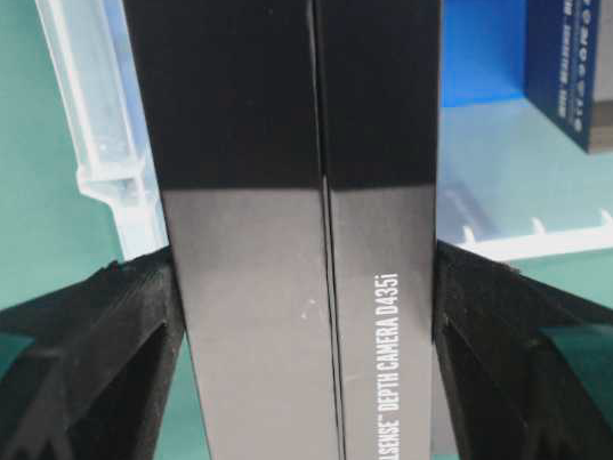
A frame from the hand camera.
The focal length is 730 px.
Depth comparison between pixel (287, 314) and pixel (537, 82): which is farther?

That would be pixel (537, 82).

Is a black box visible? Return a boolean.

True

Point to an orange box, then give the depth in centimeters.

I can't answer that: there isn't an orange box in the photo.

Checking: how far is pixel (274, 161) from my camera right now?

It's roughly 13.6 cm from the lens.

